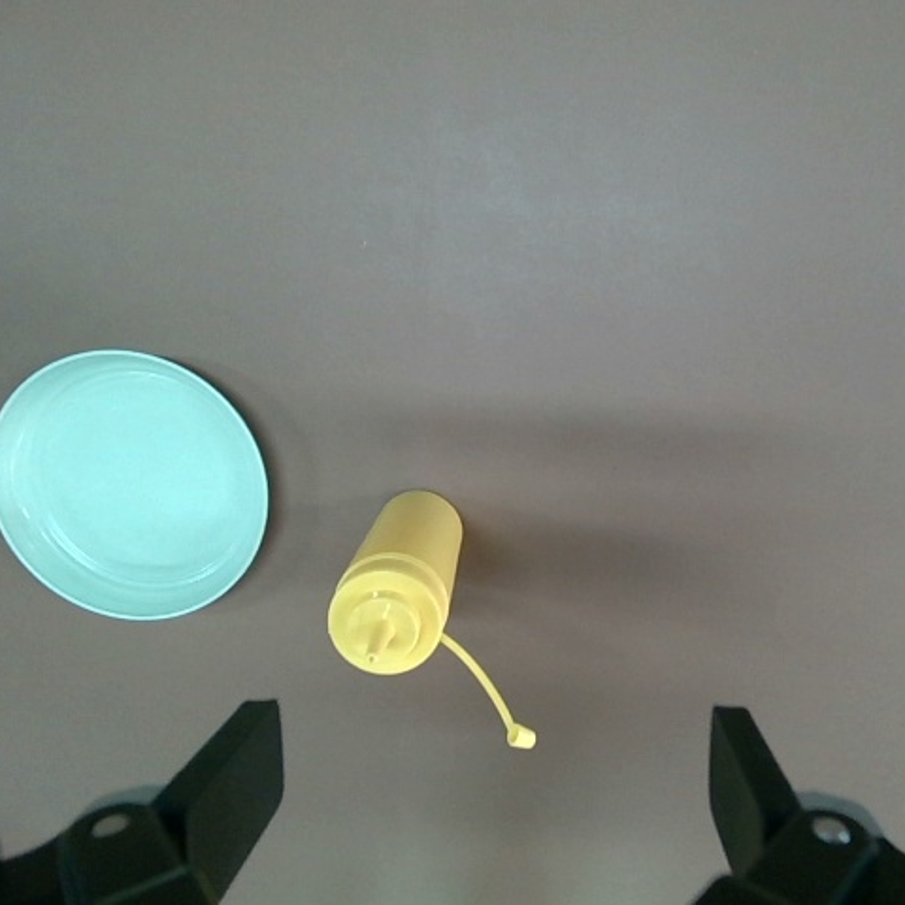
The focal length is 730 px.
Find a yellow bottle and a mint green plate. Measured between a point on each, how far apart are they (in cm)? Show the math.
Yellow bottle: pixel (389, 608), depth: about 37.8 cm
Mint green plate: pixel (125, 472), depth: about 53.6 cm
Difference in the image plane: about 24.0 cm
Depth difference = 53.6 - 37.8 = 15.8 cm
Distance = sqrt(difference in the image plane^2 + depth difference^2) = sqrt(24.0^2 + 15.8^2) = 28.7 cm
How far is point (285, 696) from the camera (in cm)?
58.2
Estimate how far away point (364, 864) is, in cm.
61.6
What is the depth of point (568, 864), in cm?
61.9
